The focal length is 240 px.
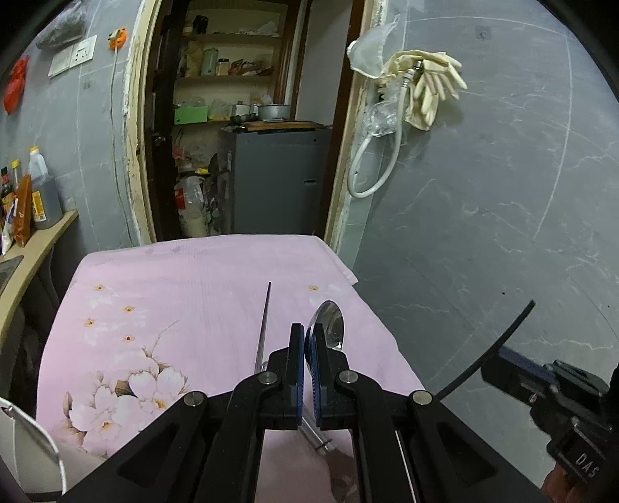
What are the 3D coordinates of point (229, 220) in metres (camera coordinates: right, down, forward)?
(-0.407, -0.265, 1.214)

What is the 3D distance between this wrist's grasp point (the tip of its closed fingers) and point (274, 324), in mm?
165

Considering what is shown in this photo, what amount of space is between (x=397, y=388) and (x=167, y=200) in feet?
4.96

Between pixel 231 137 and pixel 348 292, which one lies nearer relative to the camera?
pixel 348 292

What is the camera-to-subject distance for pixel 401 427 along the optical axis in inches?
2.49

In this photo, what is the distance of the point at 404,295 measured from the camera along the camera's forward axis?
793mm

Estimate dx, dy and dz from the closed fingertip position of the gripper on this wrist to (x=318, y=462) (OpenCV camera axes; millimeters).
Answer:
(11, 137, 31)

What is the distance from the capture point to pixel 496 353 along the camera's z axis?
92 mm

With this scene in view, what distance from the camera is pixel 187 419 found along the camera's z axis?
0.06 m

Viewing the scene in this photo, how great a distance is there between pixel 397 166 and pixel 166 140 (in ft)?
4.06

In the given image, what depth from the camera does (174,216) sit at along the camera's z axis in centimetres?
134.3

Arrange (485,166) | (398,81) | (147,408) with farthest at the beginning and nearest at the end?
(398,81) → (485,166) → (147,408)

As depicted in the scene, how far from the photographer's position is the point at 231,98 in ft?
4.73

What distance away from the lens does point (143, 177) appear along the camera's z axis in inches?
21.89

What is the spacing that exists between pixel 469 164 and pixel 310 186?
2.704 feet

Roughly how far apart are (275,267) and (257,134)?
797mm

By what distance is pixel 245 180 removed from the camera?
3.278ft

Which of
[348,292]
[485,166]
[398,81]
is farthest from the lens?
[398,81]

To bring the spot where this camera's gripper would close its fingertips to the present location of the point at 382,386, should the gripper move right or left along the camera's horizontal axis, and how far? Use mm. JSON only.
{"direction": "right", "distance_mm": 84}

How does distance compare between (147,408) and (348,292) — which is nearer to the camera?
(147,408)

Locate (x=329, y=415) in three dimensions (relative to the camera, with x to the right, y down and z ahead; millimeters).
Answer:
(7, 44, 63)

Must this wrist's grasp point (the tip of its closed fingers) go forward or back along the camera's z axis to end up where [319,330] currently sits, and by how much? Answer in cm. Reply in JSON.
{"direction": "back", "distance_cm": 2.0}

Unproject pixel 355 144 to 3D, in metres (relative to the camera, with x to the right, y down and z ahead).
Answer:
(0.170, -0.427, 0.722)

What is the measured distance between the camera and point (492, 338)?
0.47 metres

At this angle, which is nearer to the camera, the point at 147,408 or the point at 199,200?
the point at 147,408

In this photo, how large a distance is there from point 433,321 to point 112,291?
0.81m

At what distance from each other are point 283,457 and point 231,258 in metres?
0.29
